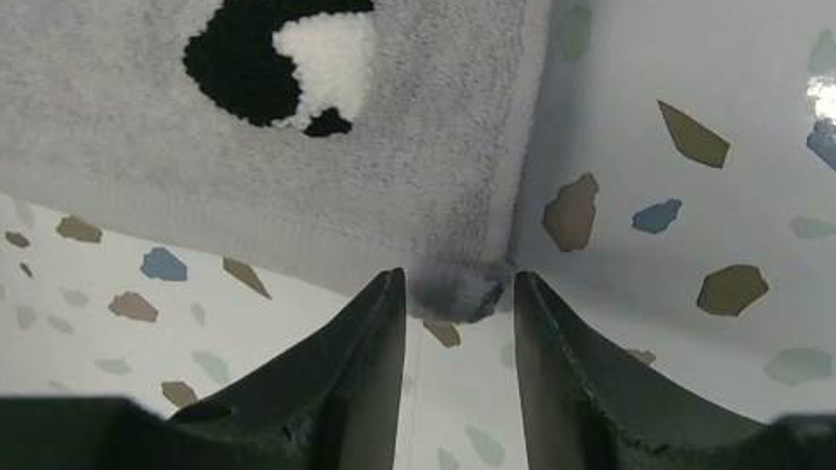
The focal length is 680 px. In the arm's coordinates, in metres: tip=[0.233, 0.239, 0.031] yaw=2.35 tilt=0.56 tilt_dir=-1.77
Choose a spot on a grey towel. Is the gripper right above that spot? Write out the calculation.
Grey towel: pixel (216, 18)
Spot straight below the gripper: (469, 273)
Error right in the picture ≈ -0.058 m
Error up in the picture ≈ 0.055 m
Picture right, in the arm's axes = (cos(yaw), sin(yaw)) = (cos(2.35), sin(2.35)) = (-0.703, 0.711)
Picture up, in the arm's axes = (-sin(yaw), cos(yaw)) = (-0.711, -0.703)
Move = error right × picture right + error up × picture up = -0.058 × (-0.703, 0.711) + 0.055 × (-0.711, -0.703) = (0.002, -0.080) m
New position = tip + move = (0.233, 0.239) + (0.002, -0.080) = (0.235, 0.159) m
Length of the move = √(0.002² + (-0.080)²) = 0.080 m
Lined up (within 0.02 m)? 0.080 ≥ 0.02, so no
